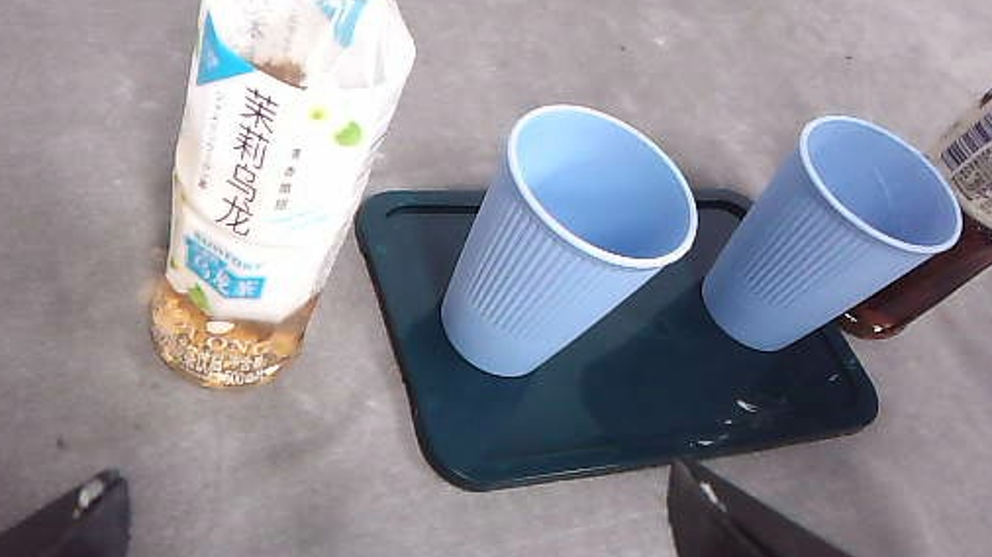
Along the gripper's own up/down axis, how far is the pale bottle near (273, 140) from the gripper's pointing line (centimetres)? Use signs: + is down. -1.9
How far in front of the end effector tip, along its axis, is the pale bottle near (273, 140) (centimetres)? 14.6
Must the jaws be moved left so they line up with the pale bottle near (273, 140)? Return a boolean. True
